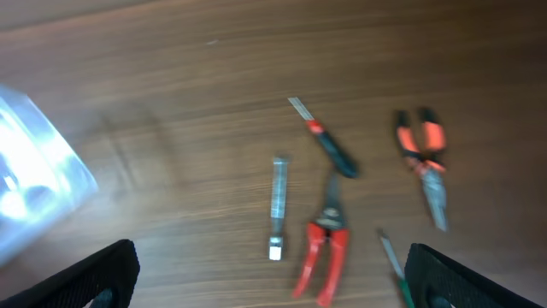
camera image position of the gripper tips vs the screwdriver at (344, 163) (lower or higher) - Lower.
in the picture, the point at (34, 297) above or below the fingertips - Below.
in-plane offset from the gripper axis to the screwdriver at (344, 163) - 0.098 m right, then 0.098 m down.
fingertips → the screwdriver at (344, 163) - 0.298 m.
